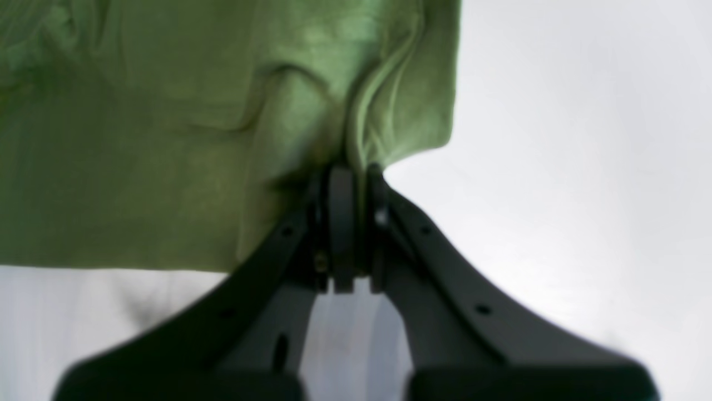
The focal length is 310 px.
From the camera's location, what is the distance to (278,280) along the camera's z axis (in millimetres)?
67

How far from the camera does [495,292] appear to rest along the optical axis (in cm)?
6.3

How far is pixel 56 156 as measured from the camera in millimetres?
129

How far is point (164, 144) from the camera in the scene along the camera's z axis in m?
0.13

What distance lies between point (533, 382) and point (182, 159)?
14.0 centimetres

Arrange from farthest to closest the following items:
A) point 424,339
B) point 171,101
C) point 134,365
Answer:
1. point 171,101
2. point 424,339
3. point 134,365

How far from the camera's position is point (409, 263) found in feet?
0.25

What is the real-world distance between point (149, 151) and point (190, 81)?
0.04 m

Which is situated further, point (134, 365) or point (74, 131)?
point (74, 131)

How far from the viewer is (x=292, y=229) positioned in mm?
85

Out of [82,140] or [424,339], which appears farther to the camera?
[82,140]

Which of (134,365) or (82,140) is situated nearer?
(134,365)

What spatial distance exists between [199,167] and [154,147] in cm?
2.1

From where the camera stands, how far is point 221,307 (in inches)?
2.36

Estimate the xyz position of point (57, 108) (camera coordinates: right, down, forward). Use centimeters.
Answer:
(-12.9, -4.0, 12.9)

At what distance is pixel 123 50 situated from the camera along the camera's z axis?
12.6cm

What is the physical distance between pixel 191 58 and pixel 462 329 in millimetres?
141

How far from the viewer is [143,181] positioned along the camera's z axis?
13.0 centimetres

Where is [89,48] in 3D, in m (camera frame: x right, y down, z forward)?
(-0.112, -0.064, 0.126)

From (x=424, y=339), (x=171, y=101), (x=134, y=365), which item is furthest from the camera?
(x=171, y=101)

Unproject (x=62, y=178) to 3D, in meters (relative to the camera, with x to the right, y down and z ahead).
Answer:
(-0.126, -0.010, 0.129)

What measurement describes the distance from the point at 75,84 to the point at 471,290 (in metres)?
0.17

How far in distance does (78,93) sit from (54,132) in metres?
0.02
